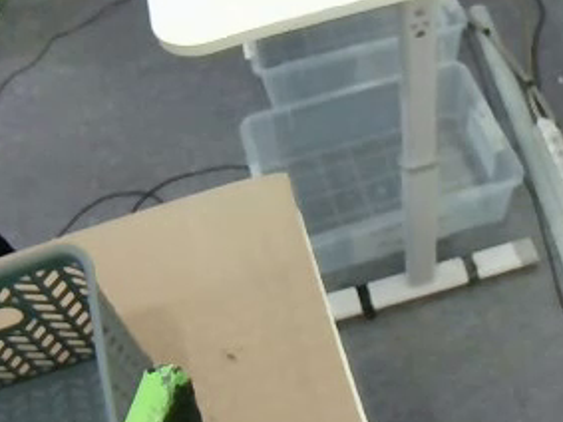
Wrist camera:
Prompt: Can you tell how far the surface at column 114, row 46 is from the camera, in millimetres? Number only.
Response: 2089

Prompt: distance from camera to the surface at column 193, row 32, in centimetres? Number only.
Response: 68.2

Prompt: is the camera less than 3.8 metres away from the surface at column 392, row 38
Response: yep

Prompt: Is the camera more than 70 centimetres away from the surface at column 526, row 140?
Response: yep

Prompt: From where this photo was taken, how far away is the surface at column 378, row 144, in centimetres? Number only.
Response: 166.0

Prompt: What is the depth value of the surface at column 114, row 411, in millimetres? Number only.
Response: 349

